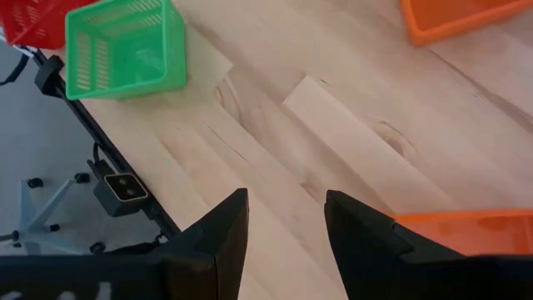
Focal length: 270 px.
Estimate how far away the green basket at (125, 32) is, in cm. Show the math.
Physical size: about 15.3 cm
Opposite edges: (66, 50), (184, 46)
Apparent size = sqrt((184 - 66)^2 + (50 - 46)^2) = 118 px
Depth = focal length * physical size / apparent size = 270 * 15.3 / 118 = 35.0 cm
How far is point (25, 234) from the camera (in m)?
1.341
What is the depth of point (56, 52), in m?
0.422
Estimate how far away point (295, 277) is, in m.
0.287
